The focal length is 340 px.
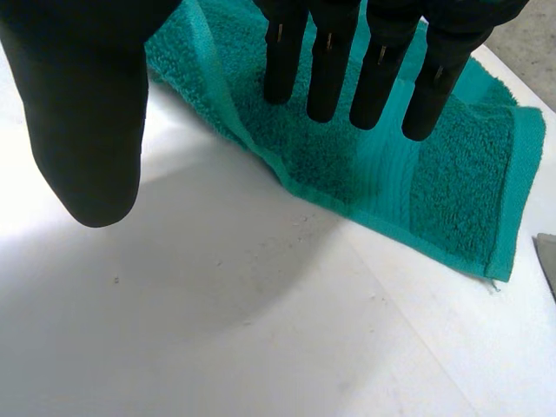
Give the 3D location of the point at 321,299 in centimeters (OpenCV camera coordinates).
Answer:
(2.0, 3.9, 14.4)

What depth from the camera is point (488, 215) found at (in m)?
0.190

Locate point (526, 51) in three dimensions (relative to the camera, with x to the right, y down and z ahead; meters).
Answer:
(0.383, -0.235, 0.517)

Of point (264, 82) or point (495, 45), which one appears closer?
point (264, 82)

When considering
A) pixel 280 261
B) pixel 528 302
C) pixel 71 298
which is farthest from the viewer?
pixel 528 302

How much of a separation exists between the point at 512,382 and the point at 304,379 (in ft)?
0.389

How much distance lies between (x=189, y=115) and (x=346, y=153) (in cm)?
8.7

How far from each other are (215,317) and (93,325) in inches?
1.51

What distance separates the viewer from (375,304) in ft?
0.507

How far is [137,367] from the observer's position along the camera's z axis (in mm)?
103

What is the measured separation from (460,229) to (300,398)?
131mm

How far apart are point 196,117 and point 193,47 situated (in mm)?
30

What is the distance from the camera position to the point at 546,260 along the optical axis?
0.771 feet

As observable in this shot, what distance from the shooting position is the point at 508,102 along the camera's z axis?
279 millimetres

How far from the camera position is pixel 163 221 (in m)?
0.128

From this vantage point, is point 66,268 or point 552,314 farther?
point 552,314

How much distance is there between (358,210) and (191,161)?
0.288ft

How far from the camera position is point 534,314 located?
20.3cm

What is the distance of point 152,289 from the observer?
115 mm

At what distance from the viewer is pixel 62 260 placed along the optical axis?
108mm

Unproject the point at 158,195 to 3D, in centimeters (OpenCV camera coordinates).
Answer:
(-4.5, -0.4, 13.3)

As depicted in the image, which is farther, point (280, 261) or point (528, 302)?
point (528, 302)

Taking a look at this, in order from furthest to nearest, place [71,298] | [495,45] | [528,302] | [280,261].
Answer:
[495,45]
[528,302]
[280,261]
[71,298]
